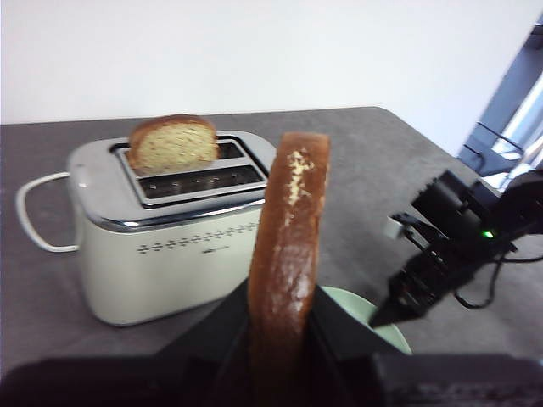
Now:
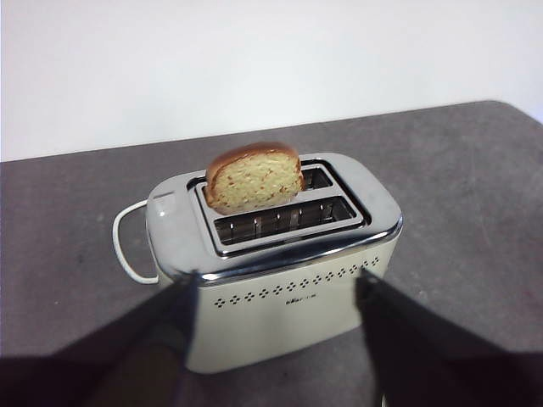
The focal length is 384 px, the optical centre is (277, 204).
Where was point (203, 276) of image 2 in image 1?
[129, 223]
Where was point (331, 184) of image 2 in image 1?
[242, 156]
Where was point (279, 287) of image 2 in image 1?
[198, 237]
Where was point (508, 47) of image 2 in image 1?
[388, 62]
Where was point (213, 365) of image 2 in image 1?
[132, 316]
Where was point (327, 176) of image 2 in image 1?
[239, 150]
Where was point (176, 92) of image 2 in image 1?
[86, 71]
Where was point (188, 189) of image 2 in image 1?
[111, 152]
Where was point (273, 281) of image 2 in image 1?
[193, 230]
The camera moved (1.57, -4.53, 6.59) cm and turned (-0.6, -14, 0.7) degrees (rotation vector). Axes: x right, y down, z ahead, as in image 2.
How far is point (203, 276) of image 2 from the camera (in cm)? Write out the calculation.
Same point in image 1: (129, 223)
Lens distortion: small
Corrected for the turn = (129, 223) rotated by (0.6, 14, -0.7) degrees = (230, 219)
Disparity in y = 219 - 276 = -57 px
Pixels from centre = 219 - 204 = 15 px
Depth = (focal length * move down - pixels from centre * move ahead) / disparity = (384 * (-4.53) - 15 * 6.59) / (-57) = (-1739.52 - 98.85) / (-57) = -1838.37 / (-57) = 32.3 cm
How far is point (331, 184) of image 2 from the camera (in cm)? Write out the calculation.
Same point in image 1: (242, 156)
Lens distortion: small
Corrected for the turn = (242, 156) rotated by (0.6, 14, -0.7) degrees = (336, 151)
Disparity in y = 151 - 184 = -33 px
Pixels from centre = 151 - 204 = -53 px
Depth = (focal length * move down - pixels from centre * move ahead) / disparity = (384 * (-4.53) - (-53) * 6.59) / (-33) = (-1739.52 - (-349.27)) / (-33) = -1390.25 / (-33) = 42.1 cm
